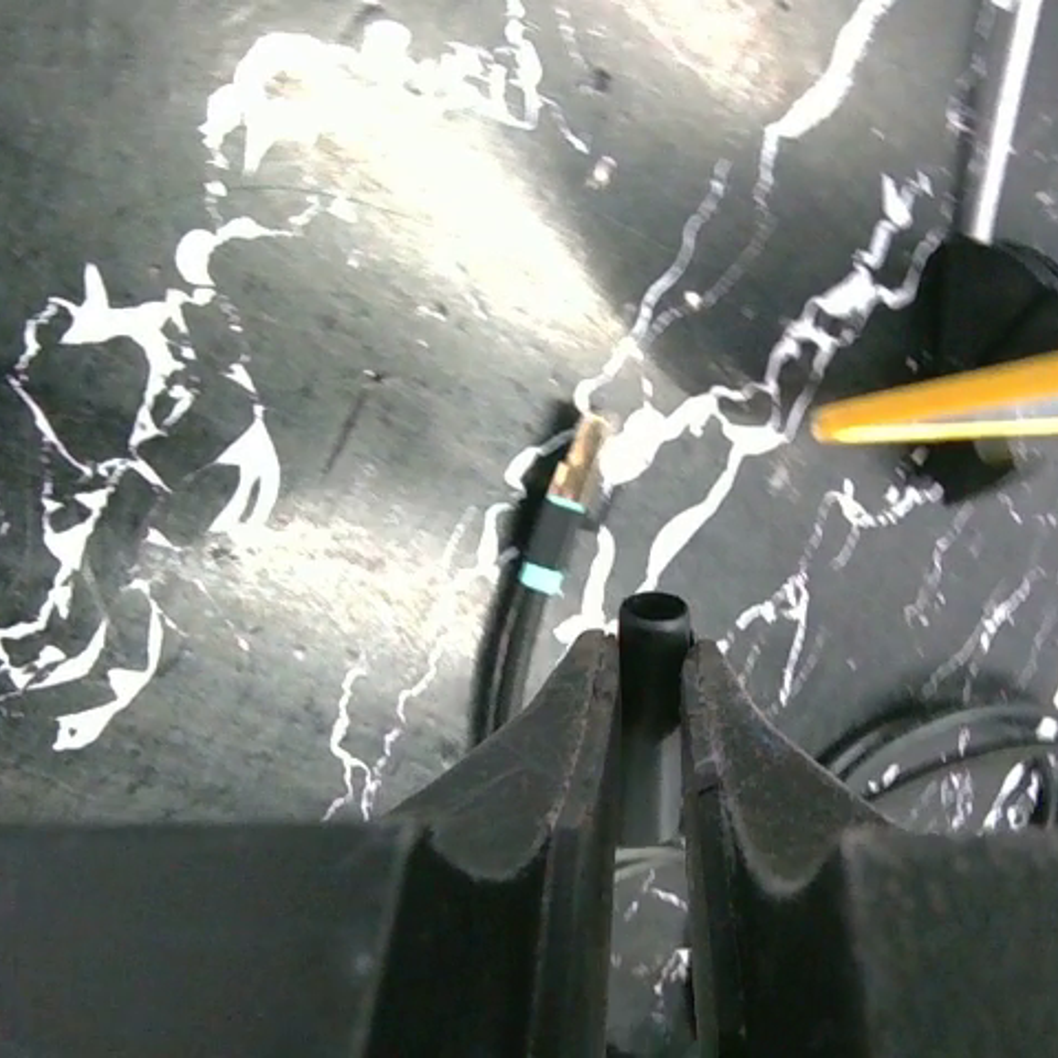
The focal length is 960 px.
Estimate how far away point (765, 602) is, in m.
0.272
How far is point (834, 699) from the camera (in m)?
0.298
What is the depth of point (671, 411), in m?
0.237
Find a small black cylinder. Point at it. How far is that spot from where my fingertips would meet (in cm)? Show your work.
Where the fingertips would meet: pixel (648, 652), depth ≈ 14.9 cm
Small black cylinder: pixel (651, 622), depth ≈ 13.9 cm
Ahead = object depth − fingertip depth = 13.9 − 14.9 = -1.0 cm
Right of the fingertips ≈ 0.1 cm
Down from the fingertips ≈ -0.5 cm
Straight-line distance = √(ahead² + right² + down²) = √((-1.0)² + 0.1² + (-0.5)²) = 1.1 cm
